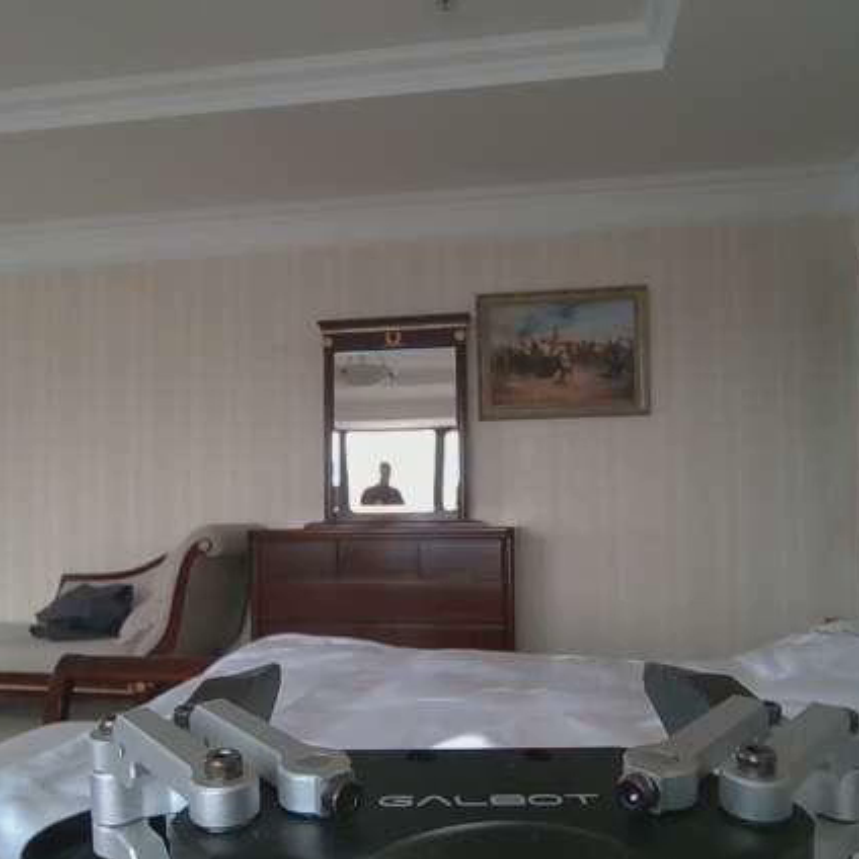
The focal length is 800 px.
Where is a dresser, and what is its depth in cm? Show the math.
Pixel: (420, 586)
Edge pixels: (252, 586), (511, 586)
Apparent span = 511 - 252 = 259 px
True span ≈ 113.2 cm
Distance from the camera = focal length * true span / apparent span = 800 * 113.2 / 259 = 349.7 cm
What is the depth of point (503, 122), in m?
3.166
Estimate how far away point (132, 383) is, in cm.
413.8
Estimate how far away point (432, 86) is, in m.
2.904
